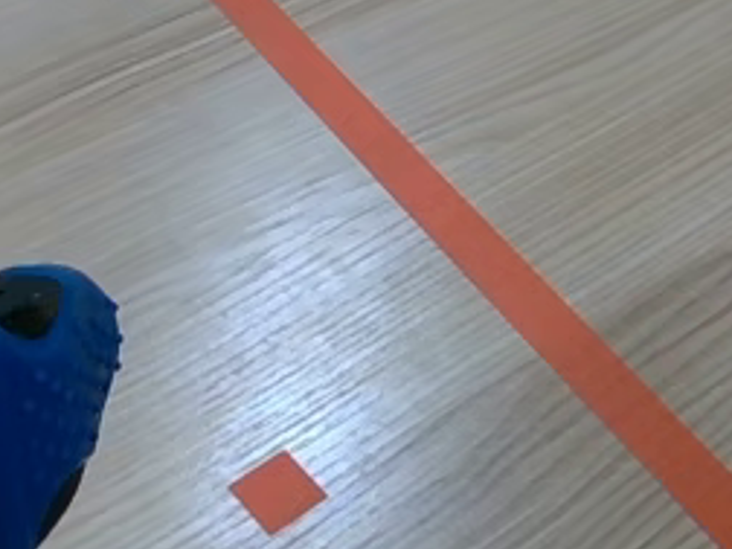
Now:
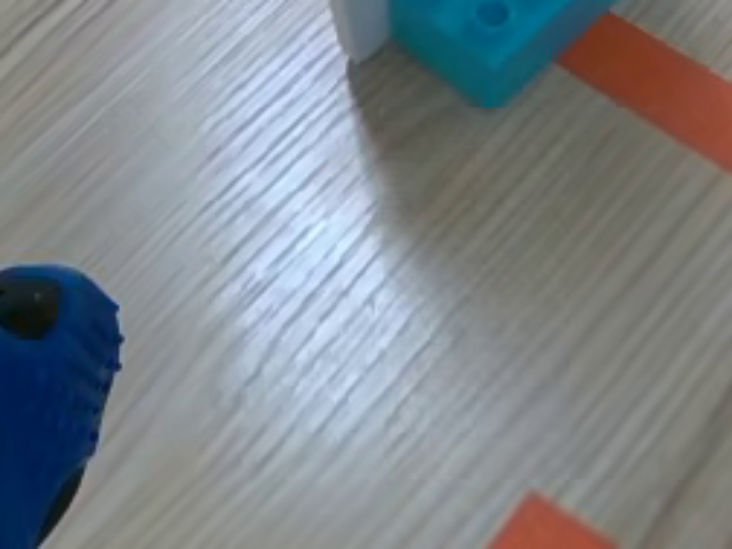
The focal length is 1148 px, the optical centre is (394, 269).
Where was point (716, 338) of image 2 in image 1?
[441, 390]
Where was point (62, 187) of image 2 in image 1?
[54, 194]
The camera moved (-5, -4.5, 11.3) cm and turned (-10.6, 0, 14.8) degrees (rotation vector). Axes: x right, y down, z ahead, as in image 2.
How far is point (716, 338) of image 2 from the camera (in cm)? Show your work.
Same point in image 1: (441, 390)
Lens distortion: small
With the camera's turn undone = (441, 390) rotated by (10.6, 0, -14.8) degrees = (443, 163)
Shift in x = 443 − 716 = -273 px
Pixels from centre = 443 − 394 = 49 px
Depth = (focal length × move right − pixels from centre × move ahead) ÷ shift = (1148 × (-5) − 49 × 11.3) ÷ (-273) = (-5740 − 553.7) ÷ (-273) = -6293.7 ÷ (-273) = 23.1 cm
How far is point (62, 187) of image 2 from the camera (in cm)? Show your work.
Same point in image 1: (54, 194)
Lens distortion: small
With the camera's turn undone = (54, 194) rotated by (10.6, 0, -14.8) degrees = (11, 71)
Shift in y = 71 − 187 = -116 px
Pixels from centre = 71 − 269 = -198 px
Depth = (focal length × move down − pixels from centre × move ahead) ÷ shift = (1148 × (-4.5) − (-198) × 11.3) ÷ (-116) = (-5166 − (-2237.4)) ÷ (-116) = -2928.6 ÷ (-116) = 25.2 cm
